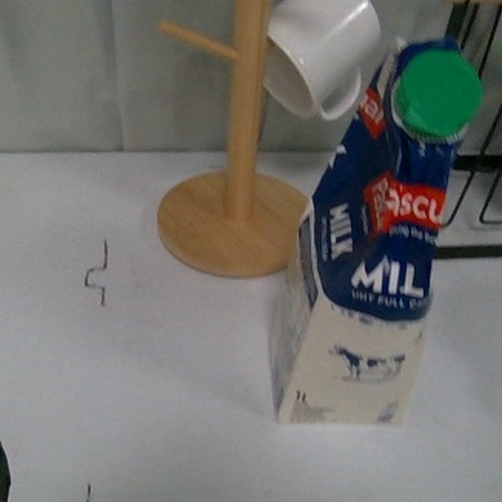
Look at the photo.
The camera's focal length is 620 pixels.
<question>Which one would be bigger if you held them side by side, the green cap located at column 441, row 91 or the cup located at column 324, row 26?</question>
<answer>The cup.</answer>
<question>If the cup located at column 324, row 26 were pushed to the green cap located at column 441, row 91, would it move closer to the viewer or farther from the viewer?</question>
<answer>Closer.</answer>
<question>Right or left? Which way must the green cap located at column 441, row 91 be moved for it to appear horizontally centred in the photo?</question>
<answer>Left.</answer>
